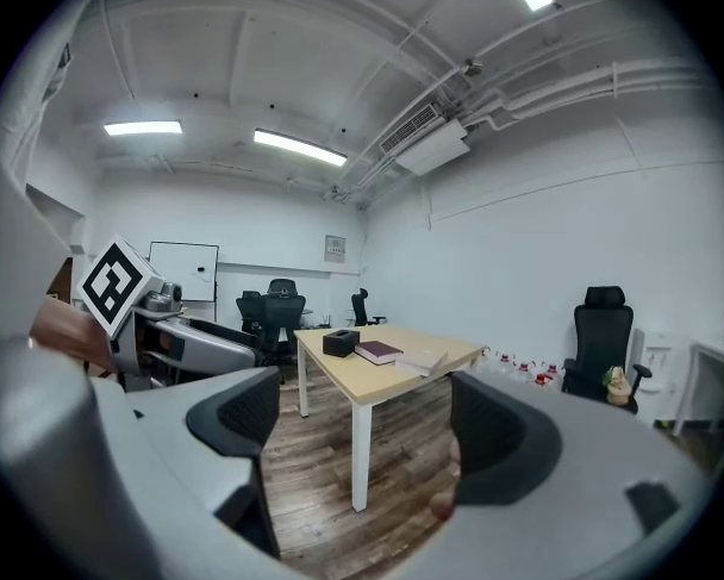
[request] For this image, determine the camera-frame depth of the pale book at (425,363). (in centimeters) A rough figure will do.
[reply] 66 cm
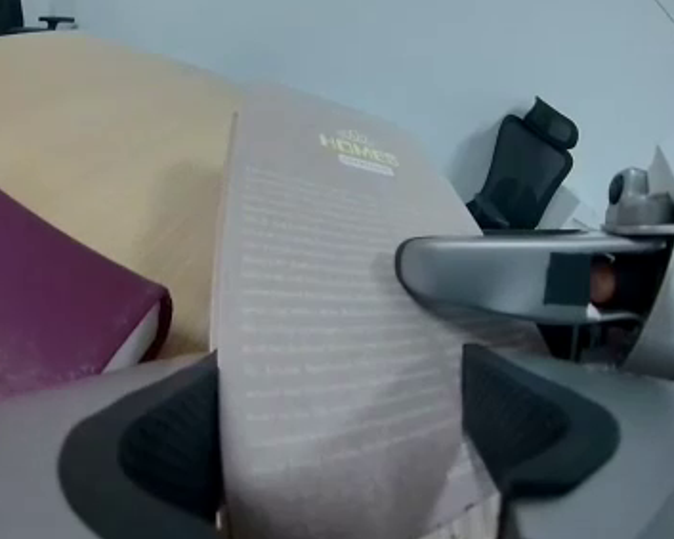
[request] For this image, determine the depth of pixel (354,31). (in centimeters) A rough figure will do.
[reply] 104 cm
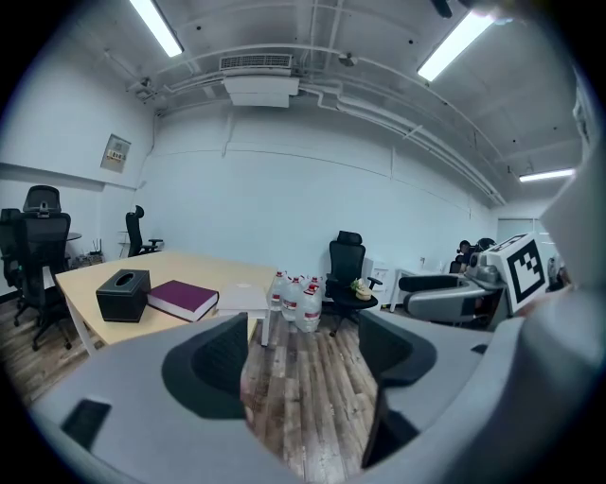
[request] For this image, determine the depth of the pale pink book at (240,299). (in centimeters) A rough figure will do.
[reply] 47 cm
